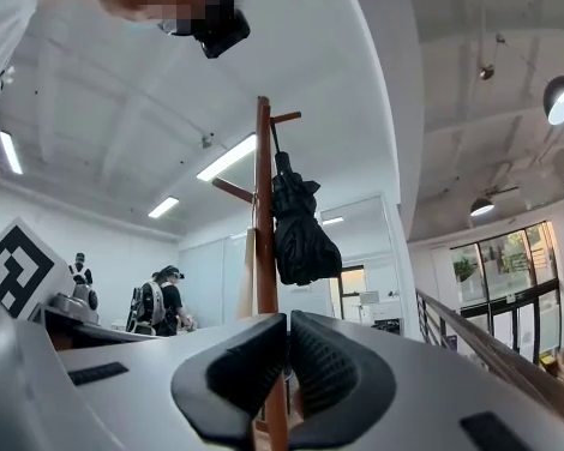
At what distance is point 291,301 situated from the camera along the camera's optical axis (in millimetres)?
2640

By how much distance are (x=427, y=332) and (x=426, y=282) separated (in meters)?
2.68

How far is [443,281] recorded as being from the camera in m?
3.63

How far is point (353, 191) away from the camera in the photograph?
2.67 m

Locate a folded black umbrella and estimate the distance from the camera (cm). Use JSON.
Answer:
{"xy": [295, 232], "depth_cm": 25.6}

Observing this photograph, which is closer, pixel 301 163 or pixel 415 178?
pixel 415 178

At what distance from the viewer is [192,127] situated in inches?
100.02

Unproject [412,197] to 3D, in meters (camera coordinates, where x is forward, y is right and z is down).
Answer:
(1.837, 1.531, -0.331)

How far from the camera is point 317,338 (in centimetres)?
8.3

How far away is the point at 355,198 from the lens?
261.9 cm

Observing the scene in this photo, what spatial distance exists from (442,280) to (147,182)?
773.6 centimetres

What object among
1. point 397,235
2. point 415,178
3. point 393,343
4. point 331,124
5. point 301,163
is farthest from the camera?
point 301,163

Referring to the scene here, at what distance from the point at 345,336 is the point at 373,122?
328.6cm

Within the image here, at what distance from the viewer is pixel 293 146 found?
3.05m

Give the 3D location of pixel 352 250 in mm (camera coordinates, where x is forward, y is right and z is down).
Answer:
(4998, 2026, 717)

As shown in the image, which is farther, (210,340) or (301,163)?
(301,163)

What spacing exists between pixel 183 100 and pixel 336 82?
2.15 metres

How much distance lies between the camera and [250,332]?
0.276 feet
